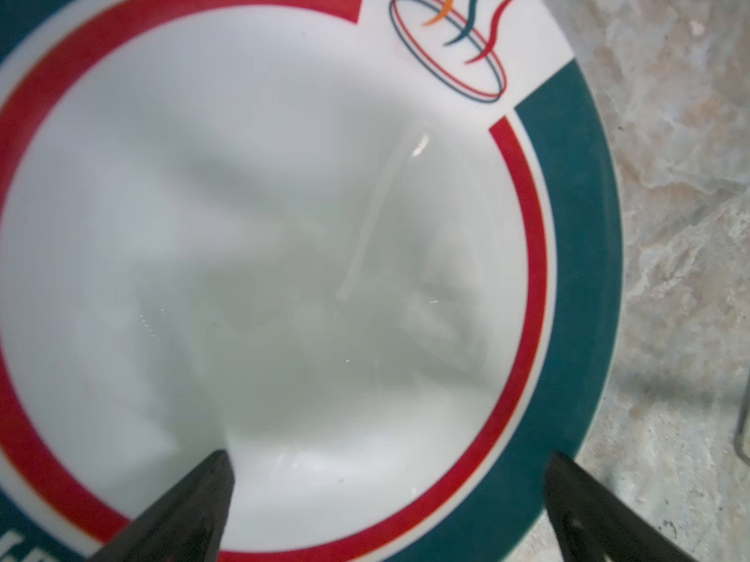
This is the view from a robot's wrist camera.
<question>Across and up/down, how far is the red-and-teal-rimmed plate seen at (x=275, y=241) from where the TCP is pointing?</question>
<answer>Left: 3.2cm; up: 5.4cm</answer>
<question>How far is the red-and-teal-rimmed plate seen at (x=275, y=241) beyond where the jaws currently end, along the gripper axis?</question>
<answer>2.9cm</answer>
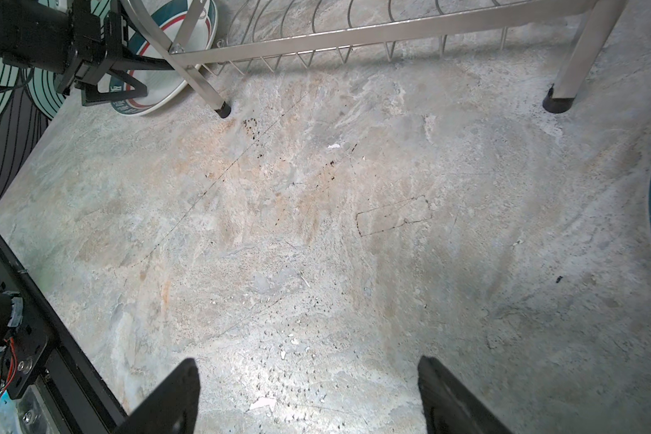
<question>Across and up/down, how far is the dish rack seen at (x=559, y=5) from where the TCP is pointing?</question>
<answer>Right: 12.2cm; up: 11.1cm</answer>
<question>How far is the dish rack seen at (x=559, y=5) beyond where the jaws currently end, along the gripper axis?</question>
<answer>9.7cm</answer>
